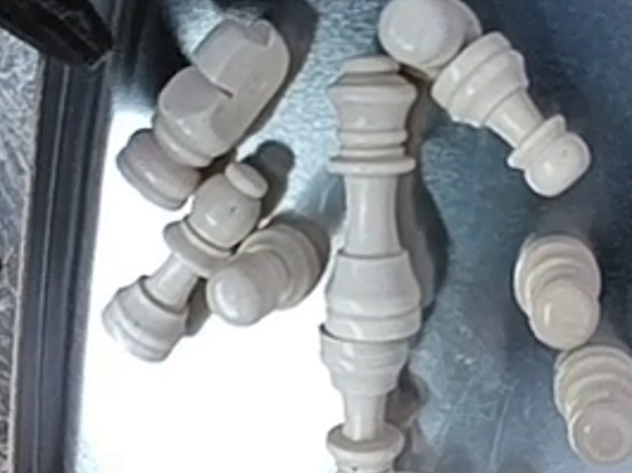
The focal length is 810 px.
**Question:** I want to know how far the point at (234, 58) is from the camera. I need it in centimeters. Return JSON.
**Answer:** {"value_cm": 13.8}

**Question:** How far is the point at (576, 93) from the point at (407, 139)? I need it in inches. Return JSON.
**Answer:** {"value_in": 1.3}

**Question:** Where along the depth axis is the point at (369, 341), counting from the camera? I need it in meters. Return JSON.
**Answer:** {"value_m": 0.139}

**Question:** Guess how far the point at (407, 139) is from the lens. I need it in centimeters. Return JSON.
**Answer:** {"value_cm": 14.8}

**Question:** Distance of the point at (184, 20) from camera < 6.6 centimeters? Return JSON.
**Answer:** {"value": false}

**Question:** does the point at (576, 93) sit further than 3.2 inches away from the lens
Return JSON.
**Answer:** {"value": true}

